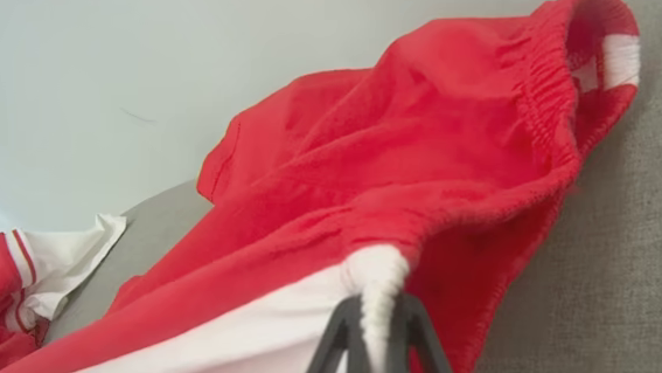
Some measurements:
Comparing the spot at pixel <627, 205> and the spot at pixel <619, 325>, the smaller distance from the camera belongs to the spot at pixel <619, 325>.
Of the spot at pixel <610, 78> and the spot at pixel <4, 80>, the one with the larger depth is the spot at pixel <4, 80>.
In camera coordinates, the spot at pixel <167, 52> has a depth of 0.606 m.
